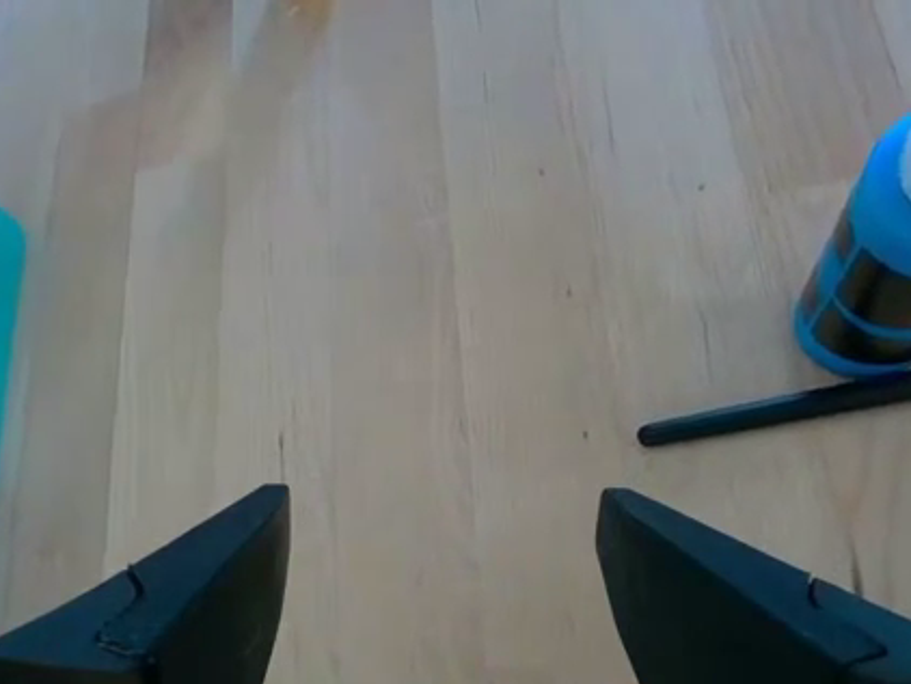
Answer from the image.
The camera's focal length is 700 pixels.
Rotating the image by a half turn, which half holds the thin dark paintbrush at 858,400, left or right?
left

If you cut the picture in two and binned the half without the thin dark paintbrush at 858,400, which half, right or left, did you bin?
left

